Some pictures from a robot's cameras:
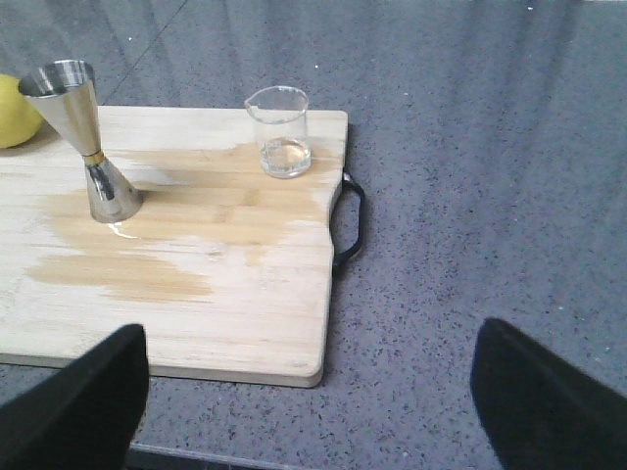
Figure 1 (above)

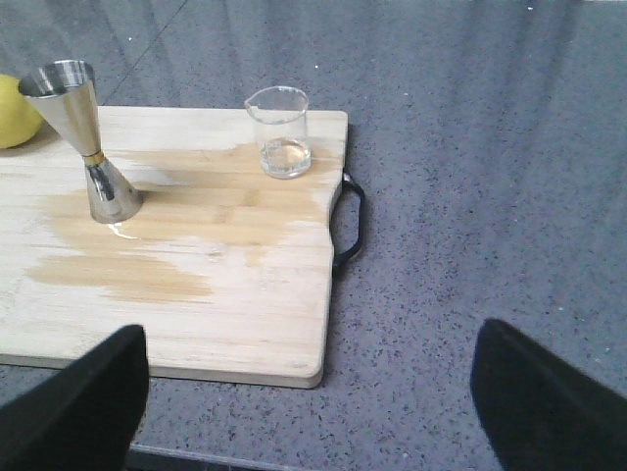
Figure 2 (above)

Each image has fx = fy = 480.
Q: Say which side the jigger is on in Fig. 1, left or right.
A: Left
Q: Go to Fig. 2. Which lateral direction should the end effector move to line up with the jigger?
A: Left
